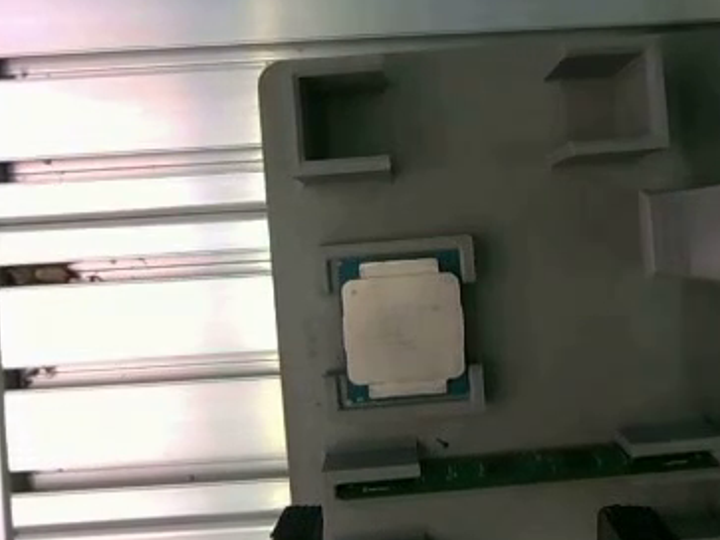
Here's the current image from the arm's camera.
Estimate the distance between the camera and the cpu at [403, 332]. Reply in plain English.
The cpu at [403, 332] lies at roughly 0.283 m from the camera.

What depth does the camera see the surface at [316, 199] at? Reply in plain English.
From the viewpoint of this photo, the surface at [316, 199] is 0.296 m away.

Estimate depth: the surface at [475, 537]. Reply in plain English.
The range from the camera to the surface at [475, 537] is 0.302 m.

Given the surface at [286, 531] and the surface at [0, 261], return the one farther from the camera. Reply in plain English.
When the surface at [286, 531] and the surface at [0, 261] are compared by camera distance, the farther is the surface at [0, 261].

How far is the surface at [679, 272] from me, looking through this camera? Reply in plain English.
The depth at the surface at [679, 272] is 0.267 m.

How far back from the lens is the surface at [157, 181]? Reply in plain English.
Relative to the camera, the surface at [157, 181] sits at a depth of 0.306 m.

Based on this photo, what's the distance between the surface at [0, 261] and the cpu at [403, 332]? Reply in plain English.
A straight line from the surface at [0, 261] to the cpu at [403, 332] would be 0.158 m long.

